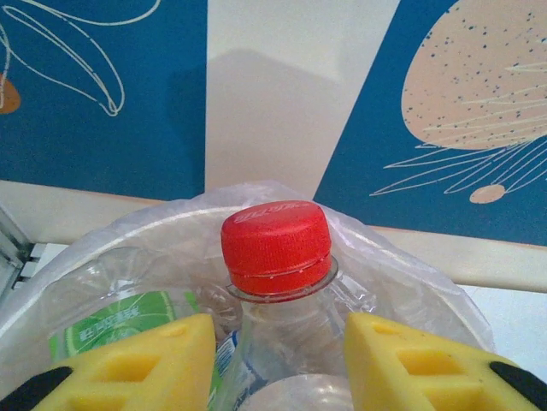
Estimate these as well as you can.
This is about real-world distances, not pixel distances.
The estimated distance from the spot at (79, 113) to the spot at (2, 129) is 8.6 centimeters.
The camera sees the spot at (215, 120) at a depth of 29.9 centimeters.
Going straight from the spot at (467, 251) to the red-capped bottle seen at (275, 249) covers 46.9 centimeters.
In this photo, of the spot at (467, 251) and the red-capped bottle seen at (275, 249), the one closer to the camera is the red-capped bottle seen at (275, 249).
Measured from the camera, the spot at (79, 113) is 29.5 centimeters away.
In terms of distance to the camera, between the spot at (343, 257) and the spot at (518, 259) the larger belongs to the spot at (518, 259).
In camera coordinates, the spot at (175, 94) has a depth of 27.8 centimeters.
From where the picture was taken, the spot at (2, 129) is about 31.3 centimeters away.
